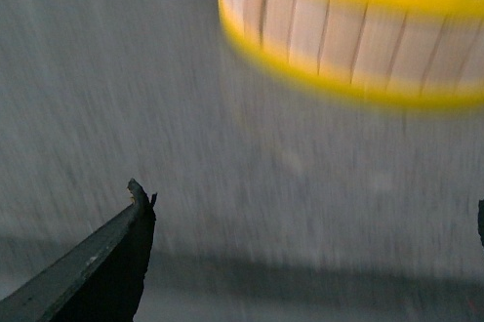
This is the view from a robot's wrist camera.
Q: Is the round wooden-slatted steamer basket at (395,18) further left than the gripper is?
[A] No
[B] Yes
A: [A]
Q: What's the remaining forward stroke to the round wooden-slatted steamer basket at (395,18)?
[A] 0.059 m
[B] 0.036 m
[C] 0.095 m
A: [C]
